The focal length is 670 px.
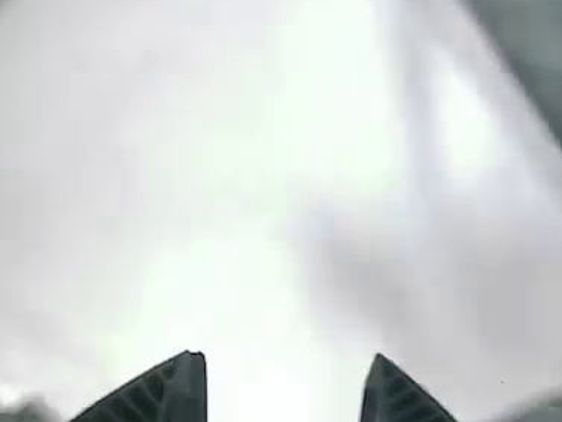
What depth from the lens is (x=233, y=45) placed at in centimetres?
17.0

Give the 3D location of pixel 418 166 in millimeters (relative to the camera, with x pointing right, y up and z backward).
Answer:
(37, 12, -183)

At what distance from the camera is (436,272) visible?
0.635 feet

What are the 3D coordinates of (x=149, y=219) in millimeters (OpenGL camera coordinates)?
(-36, -2, -185)

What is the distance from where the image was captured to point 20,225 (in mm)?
184

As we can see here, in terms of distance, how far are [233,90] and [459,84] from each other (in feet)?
0.189

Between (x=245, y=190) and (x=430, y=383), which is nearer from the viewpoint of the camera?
(x=245, y=190)

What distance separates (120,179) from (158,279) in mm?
31

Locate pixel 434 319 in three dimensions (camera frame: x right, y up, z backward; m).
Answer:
(0.045, -0.032, -0.199)

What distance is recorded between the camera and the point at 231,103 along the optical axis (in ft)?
0.574

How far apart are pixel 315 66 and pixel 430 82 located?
0.030 m

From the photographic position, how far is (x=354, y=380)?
0.205 metres

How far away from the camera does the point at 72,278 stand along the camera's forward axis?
19.0 cm

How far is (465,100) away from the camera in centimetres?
17.8

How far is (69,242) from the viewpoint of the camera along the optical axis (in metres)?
0.186

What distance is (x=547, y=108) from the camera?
0.179m

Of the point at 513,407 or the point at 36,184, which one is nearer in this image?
the point at 36,184

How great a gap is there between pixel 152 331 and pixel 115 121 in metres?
0.063

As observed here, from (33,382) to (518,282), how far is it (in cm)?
14.8

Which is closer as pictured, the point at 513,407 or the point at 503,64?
the point at 503,64

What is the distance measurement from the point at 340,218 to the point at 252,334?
0.044 meters
